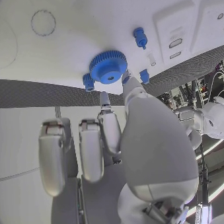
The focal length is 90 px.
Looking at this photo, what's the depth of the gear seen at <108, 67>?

13 cm

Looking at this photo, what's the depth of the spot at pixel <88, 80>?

15 cm

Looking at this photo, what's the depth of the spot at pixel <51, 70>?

11 cm

